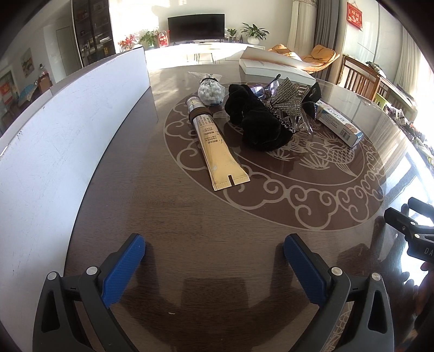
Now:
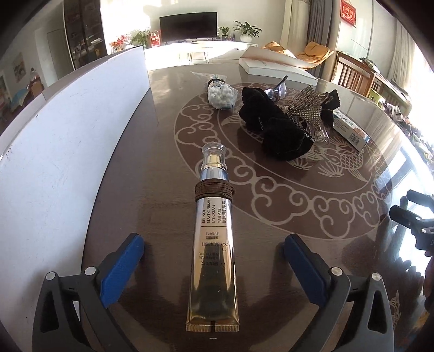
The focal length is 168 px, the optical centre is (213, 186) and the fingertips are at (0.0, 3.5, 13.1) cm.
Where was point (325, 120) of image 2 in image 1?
[308, 113]
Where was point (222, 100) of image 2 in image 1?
[211, 96]
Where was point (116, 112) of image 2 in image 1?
[114, 107]
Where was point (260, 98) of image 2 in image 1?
[243, 93]
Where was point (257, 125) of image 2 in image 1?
[239, 119]
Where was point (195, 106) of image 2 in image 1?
[186, 102]
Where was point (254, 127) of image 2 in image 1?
[237, 121]
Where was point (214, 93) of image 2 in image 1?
[204, 91]
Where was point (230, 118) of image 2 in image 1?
[218, 113]
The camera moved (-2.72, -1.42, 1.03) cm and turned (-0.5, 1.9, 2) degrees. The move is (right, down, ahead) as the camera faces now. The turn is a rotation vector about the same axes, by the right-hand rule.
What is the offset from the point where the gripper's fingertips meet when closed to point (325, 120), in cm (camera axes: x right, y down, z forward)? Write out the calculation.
Match in image 1: (308, 113)
Lens distortion: too large to triangulate
Depth by eye ≈ 14.6 cm
Right of the camera ≈ 12.5 cm
Down from the camera ≈ -7.5 cm
Offset = (right, down, depth) − fingertips = (12.5, -7.5, 14.6) − (0.0, 3.5, 13.1) = (12.5, -11.0, 1.5) cm
Is that point where the fingertips would close? no
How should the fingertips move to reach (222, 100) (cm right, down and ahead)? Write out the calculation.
Match in image 1: (211, 96)
Lens distortion: too large to triangulate
Depth by eye ≈ 20.9 cm
Right of the camera ≈ 1.3 cm
Down from the camera ≈ -12.0 cm
Offset = (right, down, depth) − fingertips = (1.3, -12.0, 20.9) − (0.0, 3.5, 13.1) = (1.3, -15.5, 7.8) cm
Is that point where the fingertips would close? no
